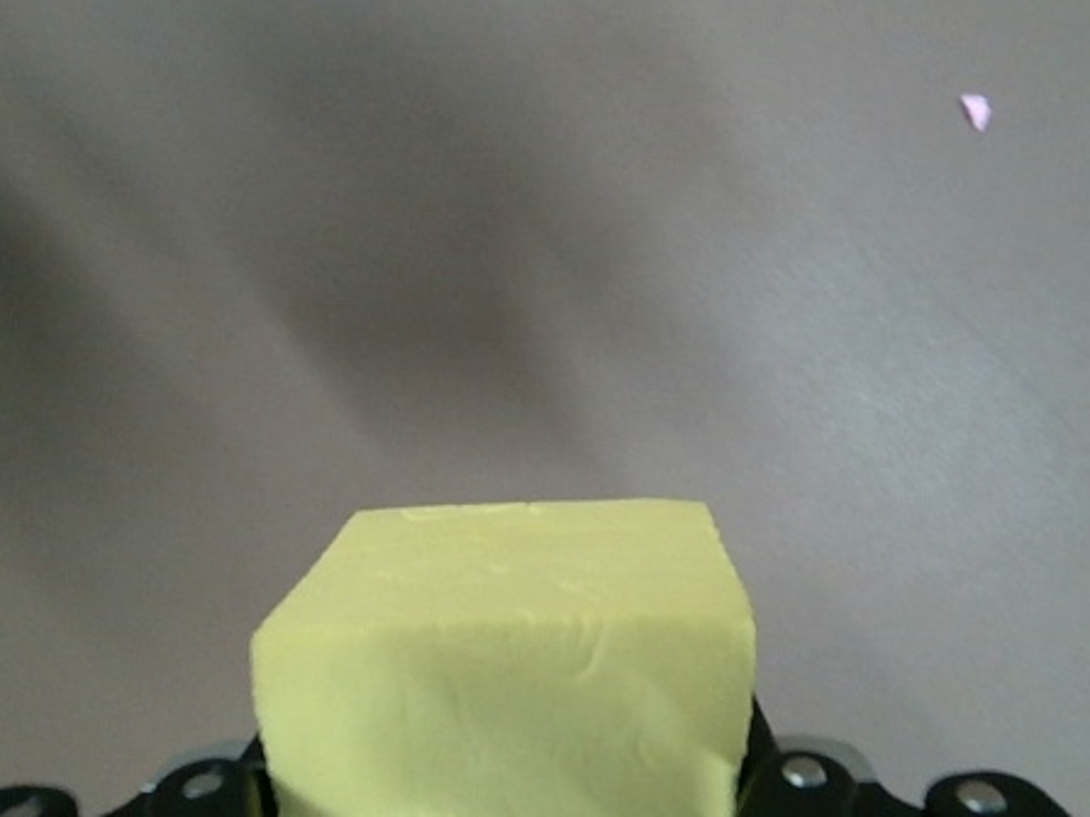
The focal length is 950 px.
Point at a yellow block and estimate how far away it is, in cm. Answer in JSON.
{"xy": [505, 688], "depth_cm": 11.4}
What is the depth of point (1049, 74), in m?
0.275
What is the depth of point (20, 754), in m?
0.342
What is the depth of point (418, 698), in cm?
11.4
